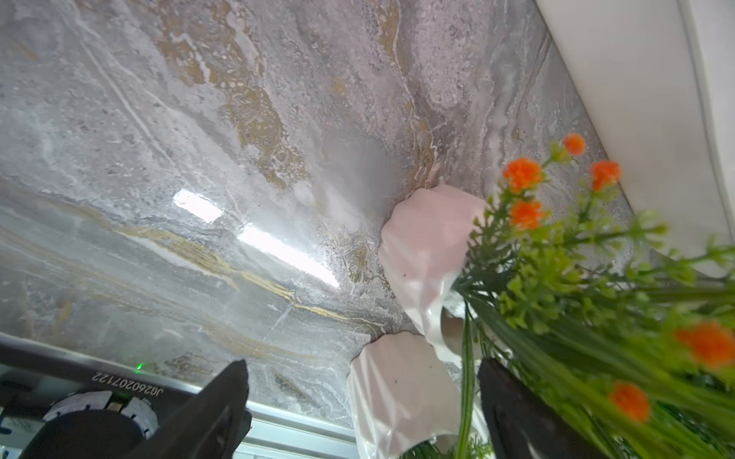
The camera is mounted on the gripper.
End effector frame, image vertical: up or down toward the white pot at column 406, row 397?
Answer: down
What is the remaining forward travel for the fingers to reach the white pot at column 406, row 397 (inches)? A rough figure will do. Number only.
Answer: 2
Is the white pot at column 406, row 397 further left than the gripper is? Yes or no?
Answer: no
